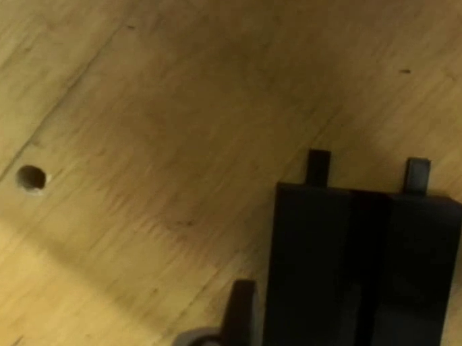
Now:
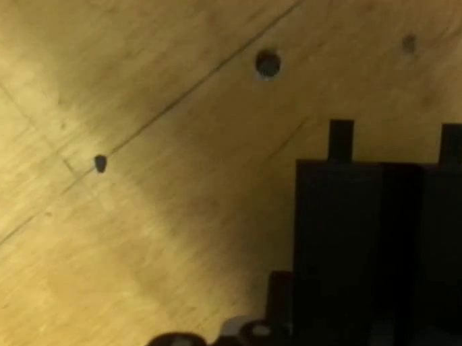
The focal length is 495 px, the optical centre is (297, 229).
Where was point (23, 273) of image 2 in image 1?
[114, 107]
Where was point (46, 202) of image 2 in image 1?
[125, 11]
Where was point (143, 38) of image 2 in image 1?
out of view
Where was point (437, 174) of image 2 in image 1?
moved
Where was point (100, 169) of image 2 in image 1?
out of view
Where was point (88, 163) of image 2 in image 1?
out of view
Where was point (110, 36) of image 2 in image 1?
out of view
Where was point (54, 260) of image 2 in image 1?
[145, 84]
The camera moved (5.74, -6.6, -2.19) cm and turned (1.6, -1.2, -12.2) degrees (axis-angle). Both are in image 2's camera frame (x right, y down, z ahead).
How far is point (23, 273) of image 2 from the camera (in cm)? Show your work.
In image 1: (114, 107)
Lens distortion: small
Without the rotation = (114, 107) rotated by (-1.6, 1.2, 12.2) degrees = (155, 88)
Parallax in y = 88 - 273 = -185 px
Pixels from centre = 88 - 229 = -141 px
Depth = (focal length × move down - pixels from centre × move ahead) / parallax = (495 × (-6.6) - (-141) × (-2.19)) / (-185) = (-3267 - 308.79) / (-185) = -3575.79 / (-185) = 19.3 cm
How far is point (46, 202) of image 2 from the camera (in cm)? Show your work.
In image 1: (125, 11)
Lens distortion: small
Without the rotation = (125, 11) rotated by (-1.6, 1.2, 12.2) degrees = (186, -1)
Parallax in y = -1 - 202 = -203 px
Pixels from centre = -1 - 229 = -230 px
Depth = (focal length × move down - pixels from centre × move ahead) / parallax = (495 × (-6.6) - (-230) × (-2.19)) / (-203) = (-3267 - 503.7) / (-203) = -3770.7 / (-203) = 18.6 cm
